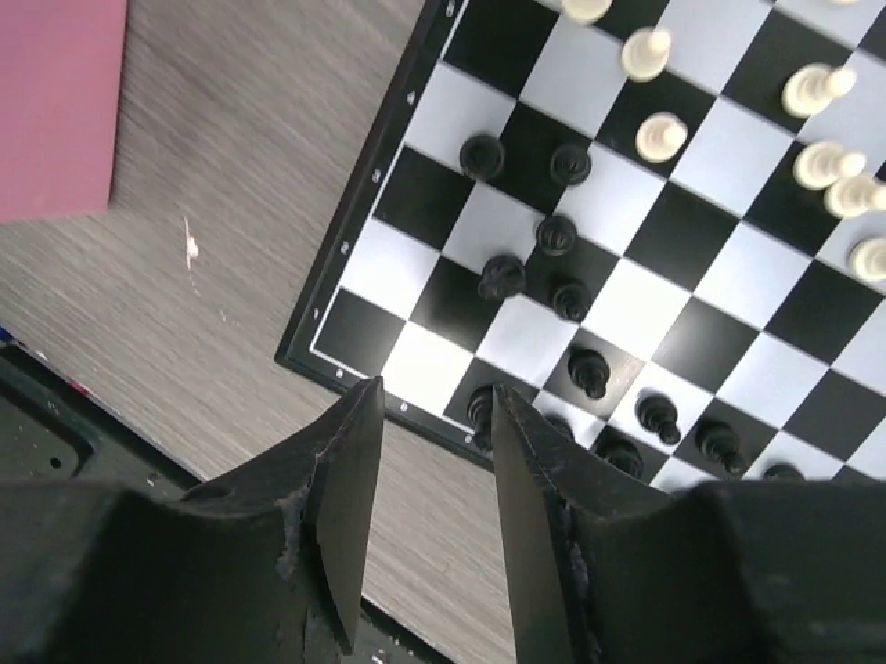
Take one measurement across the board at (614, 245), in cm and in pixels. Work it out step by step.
True span ≈ 20.2 cm
Endpoints: (323, 245), (854, 245)
Apparent span = 854 - 323 = 531 px
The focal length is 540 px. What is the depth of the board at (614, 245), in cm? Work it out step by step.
Depth = focal length * true span / apparent span = 540 * 20.2 / 531 = 20.5 cm
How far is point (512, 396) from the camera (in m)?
0.131
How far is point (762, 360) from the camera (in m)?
0.213
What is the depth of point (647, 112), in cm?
19.3
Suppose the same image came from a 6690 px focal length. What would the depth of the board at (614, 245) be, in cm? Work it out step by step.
Depth = focal length * true span / apparent span = 6690 * 20.2 / 531 = 254.5 cm
